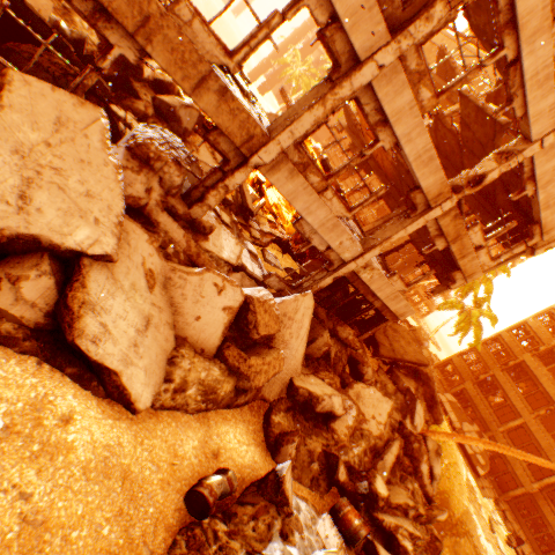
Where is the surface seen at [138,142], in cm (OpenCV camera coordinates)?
(-288, -278, 801)

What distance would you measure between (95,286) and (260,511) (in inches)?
197

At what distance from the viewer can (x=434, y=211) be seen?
1098 cm

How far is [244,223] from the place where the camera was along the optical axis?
48.0ft

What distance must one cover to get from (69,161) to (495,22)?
8615 mm

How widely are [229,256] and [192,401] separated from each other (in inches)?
174

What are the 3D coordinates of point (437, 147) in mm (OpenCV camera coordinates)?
(8399, -6748, 19346)

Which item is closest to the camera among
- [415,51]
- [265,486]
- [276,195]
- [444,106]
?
[265,486]

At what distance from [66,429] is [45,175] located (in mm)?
3616

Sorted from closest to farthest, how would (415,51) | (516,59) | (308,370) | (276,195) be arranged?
(415,51)
(516,59)
(308,370)
(276,195)

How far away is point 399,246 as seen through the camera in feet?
57.6

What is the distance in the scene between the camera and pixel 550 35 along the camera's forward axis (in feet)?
26.2

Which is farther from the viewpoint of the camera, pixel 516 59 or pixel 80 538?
pixel 516 59

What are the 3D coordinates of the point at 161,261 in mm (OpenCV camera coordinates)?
(-2422, -305, 7911)

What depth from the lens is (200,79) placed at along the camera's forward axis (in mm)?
7168

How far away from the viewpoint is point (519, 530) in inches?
1216

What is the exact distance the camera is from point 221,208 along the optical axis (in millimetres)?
12449

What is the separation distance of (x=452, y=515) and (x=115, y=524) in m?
22.9

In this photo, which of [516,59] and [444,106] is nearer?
[516,59]

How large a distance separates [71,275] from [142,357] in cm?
184

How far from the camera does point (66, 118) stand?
618cm

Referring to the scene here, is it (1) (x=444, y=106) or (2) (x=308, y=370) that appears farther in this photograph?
(1) (x=444, y=106)

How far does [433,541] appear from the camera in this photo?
12.7 metres
